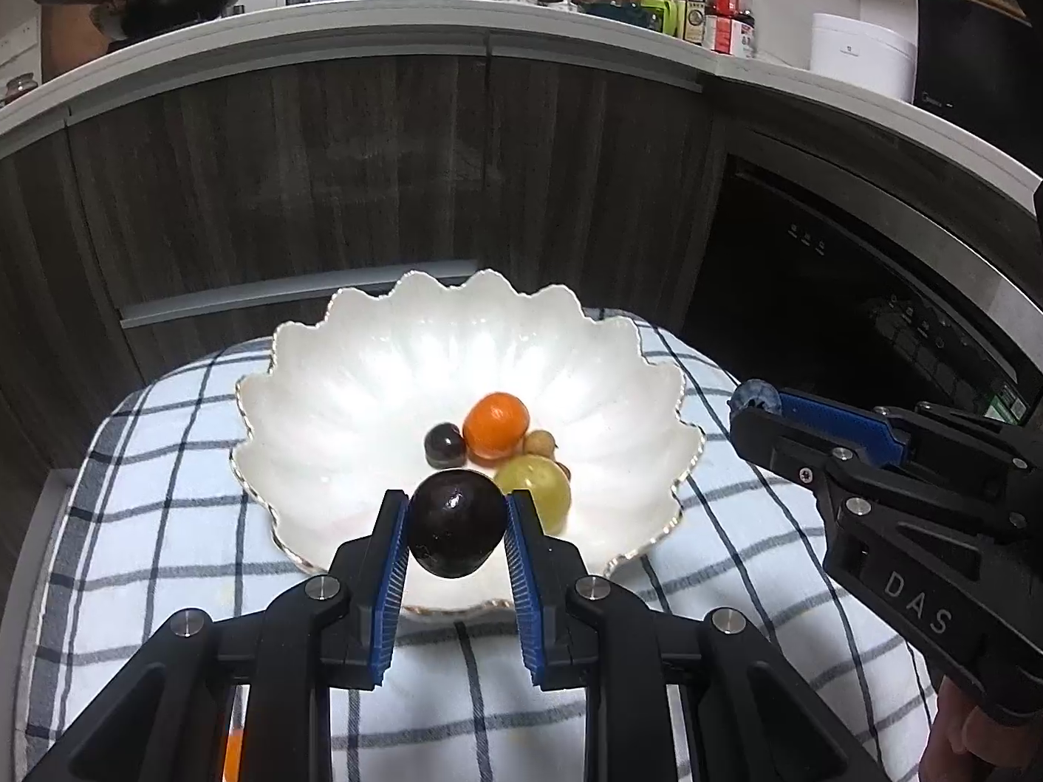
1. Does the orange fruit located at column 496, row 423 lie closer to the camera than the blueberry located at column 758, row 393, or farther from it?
farther
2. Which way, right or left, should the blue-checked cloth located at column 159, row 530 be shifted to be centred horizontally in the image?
right
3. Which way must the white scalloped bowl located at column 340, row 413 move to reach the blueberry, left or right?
right
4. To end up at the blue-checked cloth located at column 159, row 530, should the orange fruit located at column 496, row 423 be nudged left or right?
left
